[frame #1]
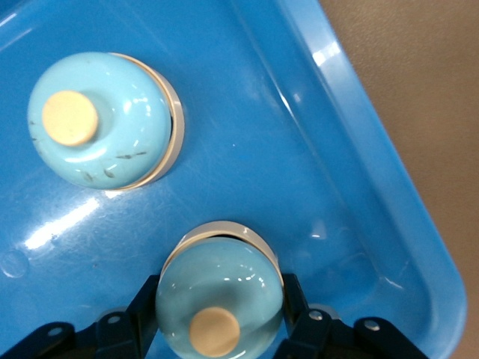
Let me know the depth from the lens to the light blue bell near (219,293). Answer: 11.7 cm
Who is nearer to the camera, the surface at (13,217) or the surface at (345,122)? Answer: the surface at (345,122)
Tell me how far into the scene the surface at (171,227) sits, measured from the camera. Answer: 15.4 cm
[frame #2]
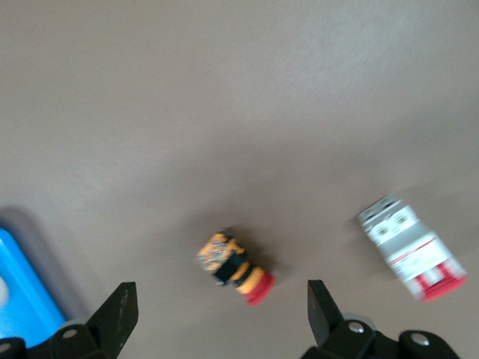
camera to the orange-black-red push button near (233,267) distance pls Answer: 28.2 cm
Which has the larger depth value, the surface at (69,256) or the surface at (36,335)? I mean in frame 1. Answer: the surface at (69,256)
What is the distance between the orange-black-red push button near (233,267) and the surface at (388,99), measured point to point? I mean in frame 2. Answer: 21.1 cm
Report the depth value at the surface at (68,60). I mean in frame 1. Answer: 11.0 cm
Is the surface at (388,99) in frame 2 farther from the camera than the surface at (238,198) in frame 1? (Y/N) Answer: Y
